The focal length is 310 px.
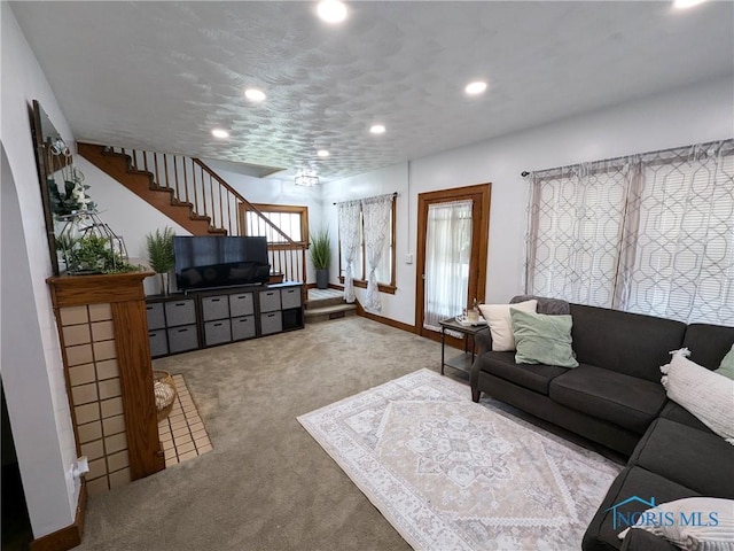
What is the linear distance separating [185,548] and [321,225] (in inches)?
219

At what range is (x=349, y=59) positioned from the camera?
188 centimetres

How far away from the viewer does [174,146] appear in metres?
3.76

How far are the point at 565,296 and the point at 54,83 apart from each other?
4.47 m

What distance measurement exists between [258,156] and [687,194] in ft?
14.4

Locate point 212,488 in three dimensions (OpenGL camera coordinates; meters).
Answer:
(-0.92, -1.27, -1.84)

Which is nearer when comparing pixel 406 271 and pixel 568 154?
pixel 568 154

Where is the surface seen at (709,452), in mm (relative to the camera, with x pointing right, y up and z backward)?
(1591, -823, -1430)

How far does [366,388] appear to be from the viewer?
3029 millimetres

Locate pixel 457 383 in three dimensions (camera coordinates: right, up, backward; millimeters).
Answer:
(910, -1096, -3111)

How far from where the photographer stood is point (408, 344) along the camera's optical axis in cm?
422

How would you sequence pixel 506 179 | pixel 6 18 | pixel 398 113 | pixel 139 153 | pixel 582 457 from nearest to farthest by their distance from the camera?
1. pixel 6 18
2. pixel 582 457
3. pixel 398 113
4. pixel 506 179
5. pixel 139 153

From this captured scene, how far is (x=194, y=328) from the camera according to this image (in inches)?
158

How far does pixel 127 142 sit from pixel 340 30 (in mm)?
3288

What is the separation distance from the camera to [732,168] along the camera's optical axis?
6.95 feet

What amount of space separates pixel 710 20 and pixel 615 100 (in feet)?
3.14

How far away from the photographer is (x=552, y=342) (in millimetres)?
2457

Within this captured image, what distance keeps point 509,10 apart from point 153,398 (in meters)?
2.90

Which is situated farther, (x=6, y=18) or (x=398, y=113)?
(x=398, y=113)

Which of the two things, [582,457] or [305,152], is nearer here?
[582,457]

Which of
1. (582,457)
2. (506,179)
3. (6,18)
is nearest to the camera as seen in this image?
(6,18)

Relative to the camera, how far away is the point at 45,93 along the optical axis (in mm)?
2023

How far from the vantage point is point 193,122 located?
294 centimetres
